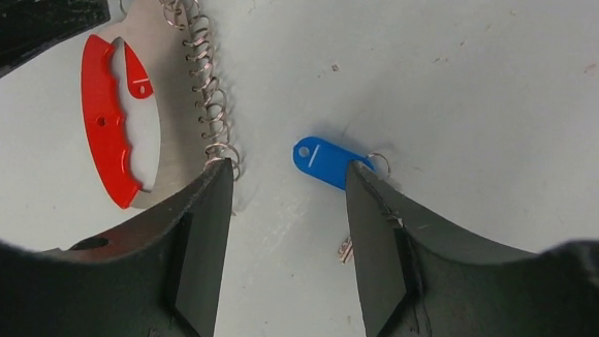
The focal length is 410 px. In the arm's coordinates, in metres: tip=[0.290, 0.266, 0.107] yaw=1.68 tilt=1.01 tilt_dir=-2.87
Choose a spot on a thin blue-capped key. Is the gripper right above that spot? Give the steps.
Thin blue-capped key: at (320, 159)
Where the gripper would land: (326, 168)
Offset right in the image: about -0.003 m
Offset up in the image: about 0.005 m
Image right, in the arm's axes = (cos(yaw), sin(yaw)) = (cos(1.68), sin(1.68)) = (-0.109, 0.994)
Image up, in the arm's axes = (-sin(yaw), cos(yaw)) = (-0.994, -0.109)
Move = offset right * image right + offset up * image up = -0.003 * (-0.109, 0.994) + 0.005 * (-0.994, -0.109) = (-0.005, -0.004) m
Target = tip + move = (0.290, 0.266) + (-0.005, -0.004) = (0.285, 0.262) m
Length of the move = sqrt((-0.005)^2 + (-0.004)^2) = 0.006 m
Lined up (within 0.02 m)? 0.006 < 0.02, so yes
